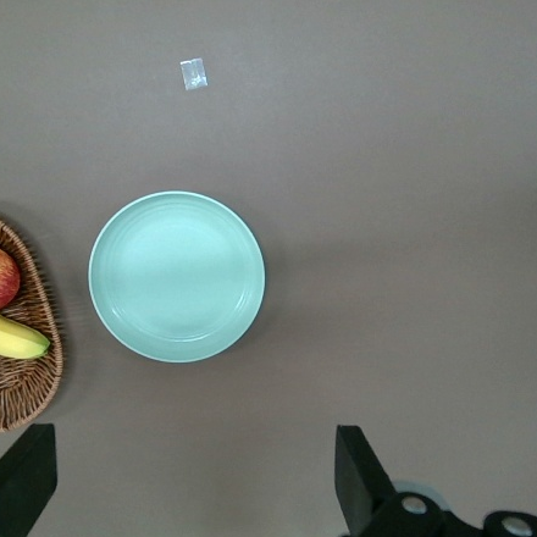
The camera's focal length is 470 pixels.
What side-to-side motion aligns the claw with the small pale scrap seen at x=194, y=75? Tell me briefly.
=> About 0.025 metres to the left.
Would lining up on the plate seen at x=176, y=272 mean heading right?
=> No.
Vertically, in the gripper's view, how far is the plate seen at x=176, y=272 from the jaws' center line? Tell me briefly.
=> Looks like 0.010 metres up.
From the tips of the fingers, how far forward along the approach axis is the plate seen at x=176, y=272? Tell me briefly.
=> Something like 0.385 metres.
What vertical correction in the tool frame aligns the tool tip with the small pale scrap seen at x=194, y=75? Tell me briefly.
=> About 0.227 metres up.
